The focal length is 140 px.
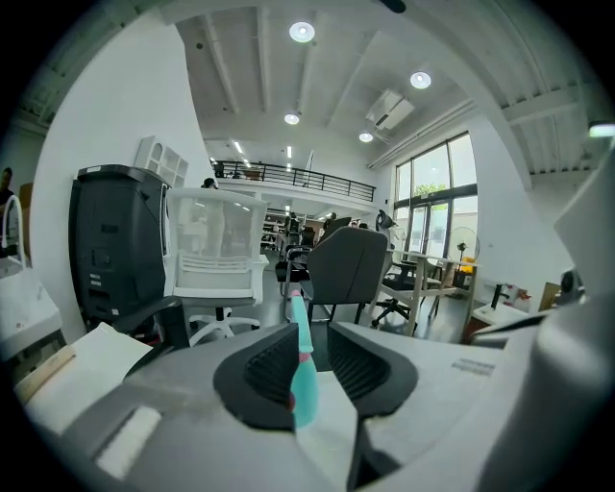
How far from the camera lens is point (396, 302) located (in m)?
1.348

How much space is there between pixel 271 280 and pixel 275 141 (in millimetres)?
5516

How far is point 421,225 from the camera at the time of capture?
3.888m

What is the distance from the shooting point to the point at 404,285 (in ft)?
3.660

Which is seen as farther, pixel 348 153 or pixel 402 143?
pixel 348 153

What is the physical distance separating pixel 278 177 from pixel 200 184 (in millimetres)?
3233

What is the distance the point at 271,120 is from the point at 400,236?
6498mm

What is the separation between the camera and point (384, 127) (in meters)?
3.612

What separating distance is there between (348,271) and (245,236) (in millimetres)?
509

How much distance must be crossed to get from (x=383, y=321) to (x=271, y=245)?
5.140 meters

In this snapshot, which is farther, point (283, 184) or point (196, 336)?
point (283, 184)

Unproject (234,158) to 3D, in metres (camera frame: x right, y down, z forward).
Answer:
(-3.658, -4.364, 5.841)

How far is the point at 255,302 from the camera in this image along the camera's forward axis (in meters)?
0.658

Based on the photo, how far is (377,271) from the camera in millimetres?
708

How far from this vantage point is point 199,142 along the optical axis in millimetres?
2265

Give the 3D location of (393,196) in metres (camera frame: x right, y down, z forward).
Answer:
(3.075, -1.949, 4.820)

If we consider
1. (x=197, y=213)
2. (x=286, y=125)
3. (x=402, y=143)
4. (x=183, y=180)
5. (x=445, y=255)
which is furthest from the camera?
(x=286, y=125)

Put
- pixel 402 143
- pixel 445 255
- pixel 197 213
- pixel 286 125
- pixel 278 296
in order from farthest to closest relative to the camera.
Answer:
pixel 286 125 → pixel 402 143 → pixel 445 255 → pixel 278 296 → pixel 197 213

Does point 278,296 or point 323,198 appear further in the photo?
point 323,198

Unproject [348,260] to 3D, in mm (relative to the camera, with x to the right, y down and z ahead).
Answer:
(171, 57, 651)

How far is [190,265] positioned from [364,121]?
6286 mm

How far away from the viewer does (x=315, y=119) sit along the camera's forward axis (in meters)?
4.406

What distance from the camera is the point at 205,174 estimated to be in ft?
9.417
